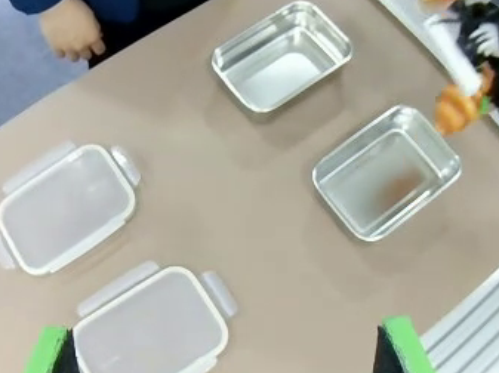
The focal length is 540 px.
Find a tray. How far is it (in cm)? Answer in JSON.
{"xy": [292, 49], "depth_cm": 80.5}
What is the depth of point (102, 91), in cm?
79.0
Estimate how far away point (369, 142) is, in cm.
73.2
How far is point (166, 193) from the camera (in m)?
0.73
